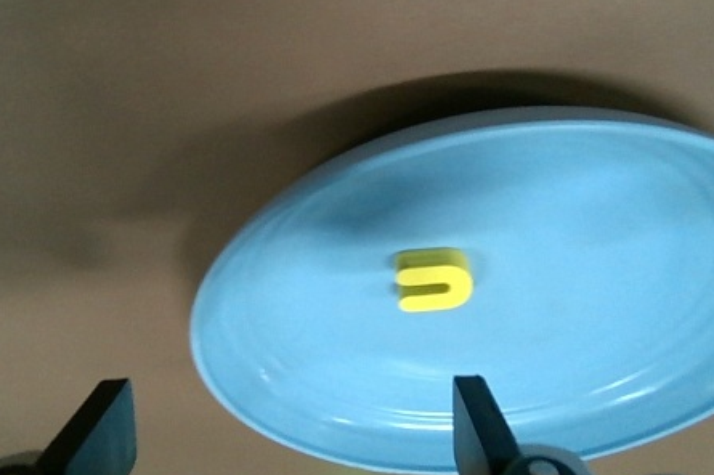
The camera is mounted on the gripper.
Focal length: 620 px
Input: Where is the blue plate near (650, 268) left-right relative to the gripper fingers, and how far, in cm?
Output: right: 11.6 cm
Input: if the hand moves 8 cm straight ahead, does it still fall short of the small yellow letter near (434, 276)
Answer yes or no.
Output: no
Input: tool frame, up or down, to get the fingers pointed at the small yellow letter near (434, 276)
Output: up
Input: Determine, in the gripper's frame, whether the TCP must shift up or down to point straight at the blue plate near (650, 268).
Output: up
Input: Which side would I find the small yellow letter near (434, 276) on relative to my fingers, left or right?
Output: right
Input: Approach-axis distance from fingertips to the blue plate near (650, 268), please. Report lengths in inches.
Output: 1.7 in
